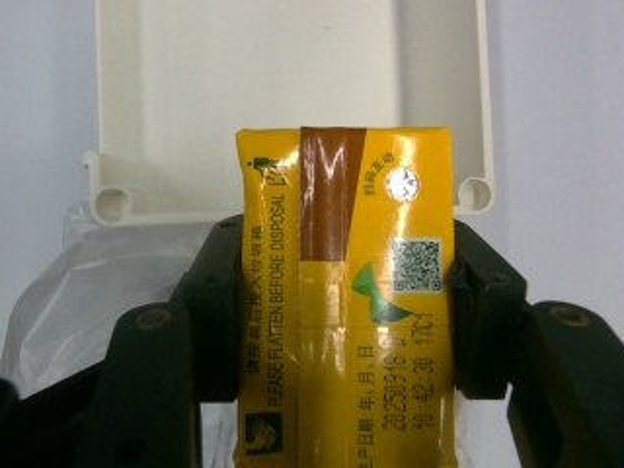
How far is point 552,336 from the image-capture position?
6.4 centimetres

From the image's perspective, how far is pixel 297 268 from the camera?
7.6 centimetres

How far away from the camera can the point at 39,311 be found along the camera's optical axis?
0.198m

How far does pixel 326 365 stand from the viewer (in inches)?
3.08

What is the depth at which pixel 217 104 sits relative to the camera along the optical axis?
0.275 m

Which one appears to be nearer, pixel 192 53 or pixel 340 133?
pixel 340 133

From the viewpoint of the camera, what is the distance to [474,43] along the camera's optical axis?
0.690 feet

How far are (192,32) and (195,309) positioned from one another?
0.851 feet

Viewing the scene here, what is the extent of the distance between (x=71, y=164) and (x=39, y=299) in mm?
105

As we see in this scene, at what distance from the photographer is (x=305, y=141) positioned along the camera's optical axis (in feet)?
0.253

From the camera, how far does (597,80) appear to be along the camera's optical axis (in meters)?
0.299

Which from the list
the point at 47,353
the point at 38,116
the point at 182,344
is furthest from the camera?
the point at 38,116

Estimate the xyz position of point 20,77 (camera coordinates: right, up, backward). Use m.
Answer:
(-0.186, 0.100, -0.269)

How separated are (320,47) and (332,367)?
0.253 meters

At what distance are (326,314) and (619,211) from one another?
1.010ft

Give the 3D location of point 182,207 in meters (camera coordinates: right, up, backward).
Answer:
(-0.083, 0.017, -0.271)

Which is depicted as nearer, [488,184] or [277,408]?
[277,408]
